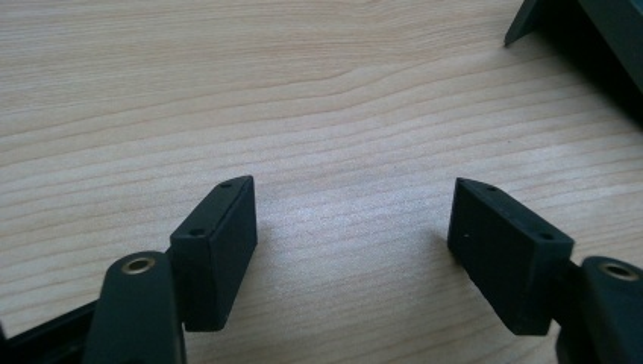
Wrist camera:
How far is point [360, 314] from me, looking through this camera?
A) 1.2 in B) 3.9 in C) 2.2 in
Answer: B) 3.9 in
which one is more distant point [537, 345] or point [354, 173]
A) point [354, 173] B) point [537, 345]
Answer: A) point [354, 173]
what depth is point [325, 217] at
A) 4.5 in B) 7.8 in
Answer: A) 4.5 in
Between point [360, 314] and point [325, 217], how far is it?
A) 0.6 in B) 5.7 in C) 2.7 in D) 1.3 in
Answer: D) 1.3 in
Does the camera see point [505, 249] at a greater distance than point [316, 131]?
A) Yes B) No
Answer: B) No
